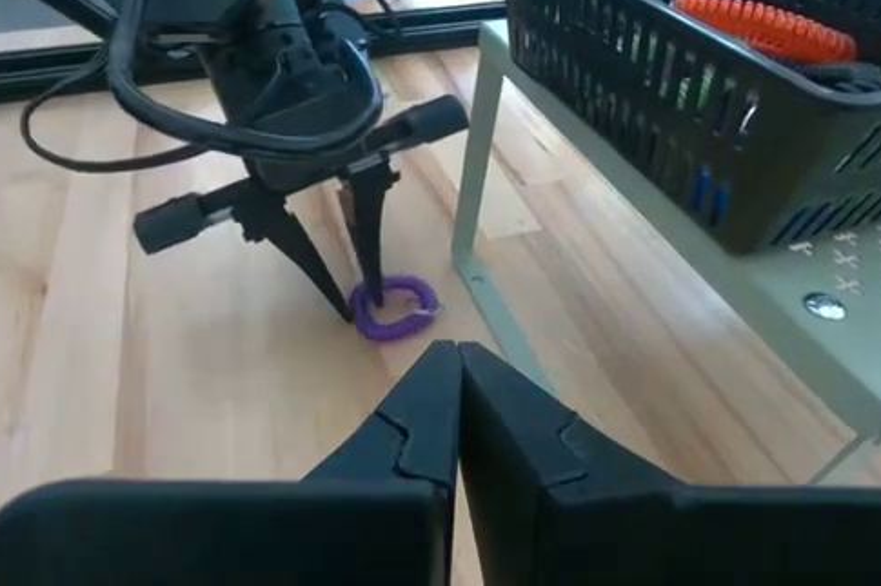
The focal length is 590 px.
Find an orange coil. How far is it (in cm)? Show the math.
Position in the image: (787, 35)
Endpoints: (677, 0), (856, 59)
Size in the image = sqrt((856 - 677)^2 + (59 - 0)^2) = 188 px
True size ≈ 5.9 cm
Depth = focal length * true size / size in the image = 590 * 5.9 / 188 = 18.5 cm
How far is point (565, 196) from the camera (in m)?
0.436
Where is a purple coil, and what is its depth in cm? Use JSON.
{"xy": [396, 331], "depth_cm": 33.3}
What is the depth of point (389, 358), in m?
0.323
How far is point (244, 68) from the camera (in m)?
0.283
